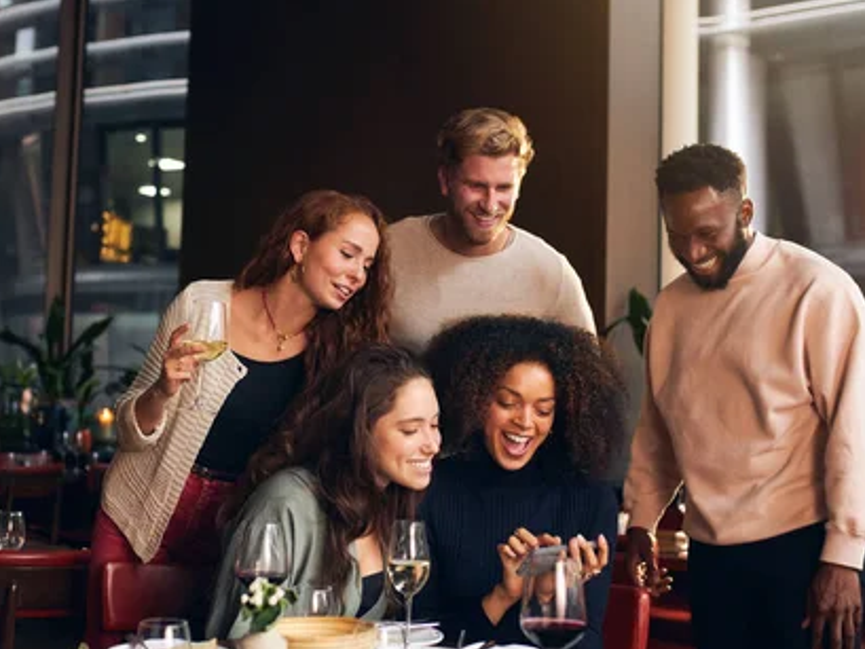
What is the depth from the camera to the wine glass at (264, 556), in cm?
187.2
